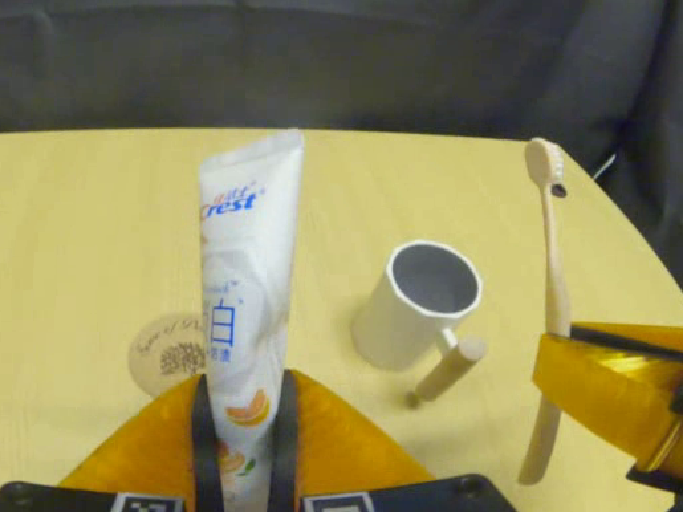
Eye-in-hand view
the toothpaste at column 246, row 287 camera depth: 10.7 cm.
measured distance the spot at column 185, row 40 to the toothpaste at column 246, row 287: 69.9 cm.
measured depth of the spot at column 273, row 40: 65.3 cm.
